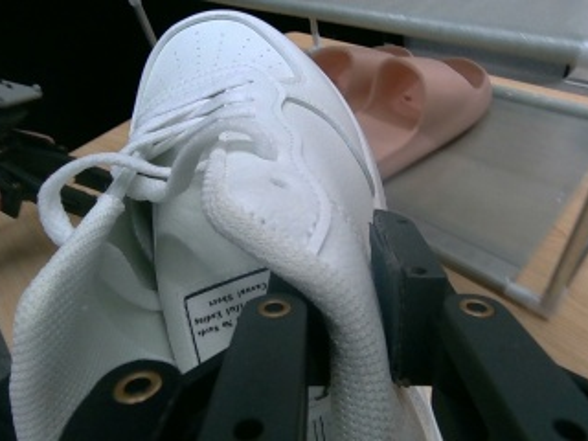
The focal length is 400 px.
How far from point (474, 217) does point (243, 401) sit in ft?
1.126

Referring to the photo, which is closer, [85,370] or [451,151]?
[85,370]

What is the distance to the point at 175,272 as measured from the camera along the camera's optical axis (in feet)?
0.379

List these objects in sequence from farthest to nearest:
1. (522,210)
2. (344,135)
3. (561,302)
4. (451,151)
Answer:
1. (451,151)
2. (522,210)
3. (561,302)
4. (344,135)

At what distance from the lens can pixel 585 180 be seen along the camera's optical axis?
1.152ft

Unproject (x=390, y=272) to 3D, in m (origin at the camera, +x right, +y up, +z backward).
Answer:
(0.020, -0.011, -0.080)

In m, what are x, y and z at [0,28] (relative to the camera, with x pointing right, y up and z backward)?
(-0.652, 0.429, -0.926)

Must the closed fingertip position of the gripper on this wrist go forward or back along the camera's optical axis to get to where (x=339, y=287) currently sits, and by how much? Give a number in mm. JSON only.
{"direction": "back", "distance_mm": 35}

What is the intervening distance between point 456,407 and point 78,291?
0.254 feet

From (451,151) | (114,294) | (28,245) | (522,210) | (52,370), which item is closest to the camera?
(52,370)

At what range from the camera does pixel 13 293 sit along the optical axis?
1.363 ft

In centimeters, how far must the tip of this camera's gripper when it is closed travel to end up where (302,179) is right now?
3.0

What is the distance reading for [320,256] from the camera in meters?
0.078

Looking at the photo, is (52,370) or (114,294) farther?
(114,294)

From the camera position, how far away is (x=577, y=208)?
1.093 ft

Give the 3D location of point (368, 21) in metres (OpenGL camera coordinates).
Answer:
(0.045, 0.120, -0.236)

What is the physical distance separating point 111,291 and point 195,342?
0.084ft

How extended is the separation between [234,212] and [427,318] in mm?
42

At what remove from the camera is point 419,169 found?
0.406m

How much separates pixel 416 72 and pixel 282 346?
0.407m

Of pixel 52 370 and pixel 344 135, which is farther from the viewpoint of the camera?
pixel 344 135

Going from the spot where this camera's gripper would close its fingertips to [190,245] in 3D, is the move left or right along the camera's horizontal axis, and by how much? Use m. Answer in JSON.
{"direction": "left", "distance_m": 0.045}

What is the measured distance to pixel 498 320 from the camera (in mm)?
66

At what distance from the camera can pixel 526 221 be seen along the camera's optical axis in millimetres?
334

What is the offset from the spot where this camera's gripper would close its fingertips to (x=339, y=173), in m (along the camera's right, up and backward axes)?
(-0.002, 0.020, -0.002)

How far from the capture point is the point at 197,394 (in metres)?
0.064

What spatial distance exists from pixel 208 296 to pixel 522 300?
261mm
